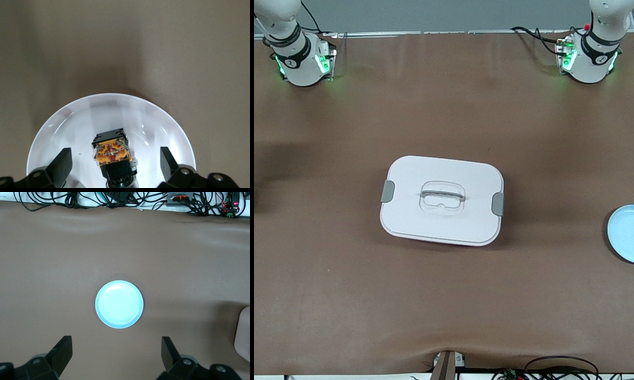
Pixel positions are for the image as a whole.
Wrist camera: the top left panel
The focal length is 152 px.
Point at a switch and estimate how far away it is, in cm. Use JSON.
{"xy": [112, 150], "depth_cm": 14.9}
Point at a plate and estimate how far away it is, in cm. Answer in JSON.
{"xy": [164, 125], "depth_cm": 16.8}
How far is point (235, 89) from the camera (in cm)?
17.3
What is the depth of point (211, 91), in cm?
17.3
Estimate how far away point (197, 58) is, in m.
0.169
